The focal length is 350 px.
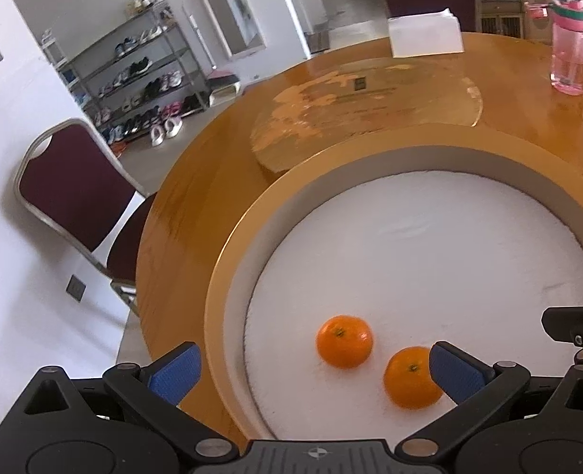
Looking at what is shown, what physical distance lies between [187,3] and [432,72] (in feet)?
9.28

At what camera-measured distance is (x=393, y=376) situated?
8.69 inches

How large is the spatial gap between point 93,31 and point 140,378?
11.994ft

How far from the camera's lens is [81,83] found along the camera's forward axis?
2.87 m

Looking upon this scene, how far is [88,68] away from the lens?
9.061 ft

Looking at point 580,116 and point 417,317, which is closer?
point 417,317

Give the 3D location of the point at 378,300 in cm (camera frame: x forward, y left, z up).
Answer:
(30.6, -7.8, -5.6)

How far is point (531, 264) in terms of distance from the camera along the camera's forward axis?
0.885ft

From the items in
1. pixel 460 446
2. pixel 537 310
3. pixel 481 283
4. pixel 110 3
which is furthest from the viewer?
pixel 110 3

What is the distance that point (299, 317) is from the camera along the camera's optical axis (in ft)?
1.05

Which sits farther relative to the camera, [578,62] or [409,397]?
[578,62]

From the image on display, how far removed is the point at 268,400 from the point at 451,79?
0.51 m

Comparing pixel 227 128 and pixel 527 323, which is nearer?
pixel 527 323

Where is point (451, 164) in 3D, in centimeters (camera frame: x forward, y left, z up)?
(36.6, -18.0, 8.5)

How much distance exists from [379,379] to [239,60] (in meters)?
3.10

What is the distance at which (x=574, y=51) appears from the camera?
383 mm

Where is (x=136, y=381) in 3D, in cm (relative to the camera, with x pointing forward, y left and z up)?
(8.4, 4.3, -3.9)

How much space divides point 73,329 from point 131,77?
2495 millimetres

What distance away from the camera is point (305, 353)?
0.29 metres

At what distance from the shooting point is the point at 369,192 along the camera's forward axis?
1.295ft

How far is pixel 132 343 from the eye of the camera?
142.2 cm

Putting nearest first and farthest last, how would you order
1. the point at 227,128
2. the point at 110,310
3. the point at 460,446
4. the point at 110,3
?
the point at 460,446 < the point at 227,128 < the point at 110,310 < the point at 110,3

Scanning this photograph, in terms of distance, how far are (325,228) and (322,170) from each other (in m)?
0.06
